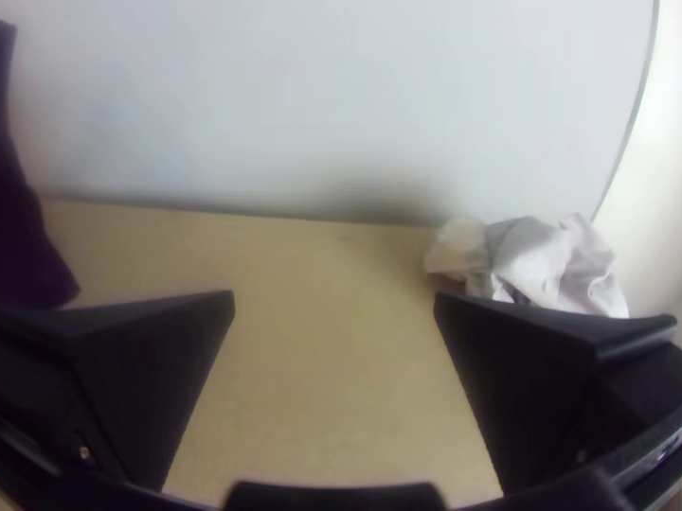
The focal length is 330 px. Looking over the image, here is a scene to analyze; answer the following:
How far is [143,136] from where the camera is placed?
0.55 meters

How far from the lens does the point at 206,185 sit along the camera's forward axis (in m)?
0.63

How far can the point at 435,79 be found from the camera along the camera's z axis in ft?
1.52

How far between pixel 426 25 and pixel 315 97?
22.4cm

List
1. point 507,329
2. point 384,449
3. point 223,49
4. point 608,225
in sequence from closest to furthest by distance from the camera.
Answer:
point 507,329 < point 384,449 < point 223,49 < point 608,225

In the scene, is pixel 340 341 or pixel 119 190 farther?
pixel 119 190

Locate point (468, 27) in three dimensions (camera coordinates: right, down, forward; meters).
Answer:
(0.208, -0.356, 0.396)

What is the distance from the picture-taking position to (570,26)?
35.5 cm

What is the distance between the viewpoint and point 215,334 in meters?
0.10

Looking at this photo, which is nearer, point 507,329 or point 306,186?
point 507,329

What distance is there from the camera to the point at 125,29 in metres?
0.39

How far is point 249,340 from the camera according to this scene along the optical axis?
0.35 meters

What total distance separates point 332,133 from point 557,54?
17.73 inches

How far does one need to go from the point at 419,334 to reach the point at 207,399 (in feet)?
0.81

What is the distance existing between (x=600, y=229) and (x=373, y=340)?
0.72 m

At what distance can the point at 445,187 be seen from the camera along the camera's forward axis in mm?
610

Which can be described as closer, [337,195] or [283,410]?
[283,410]

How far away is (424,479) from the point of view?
9.73 inches

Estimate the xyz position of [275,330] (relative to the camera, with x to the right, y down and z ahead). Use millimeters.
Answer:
(-76, 88, 366)

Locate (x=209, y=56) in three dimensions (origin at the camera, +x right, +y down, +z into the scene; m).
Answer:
(-0.225, -0.332, 0.442)

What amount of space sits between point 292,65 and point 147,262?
1.267 feet

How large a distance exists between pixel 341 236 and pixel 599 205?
652mm

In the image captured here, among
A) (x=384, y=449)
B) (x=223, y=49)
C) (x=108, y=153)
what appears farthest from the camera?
(x=108, y=153)
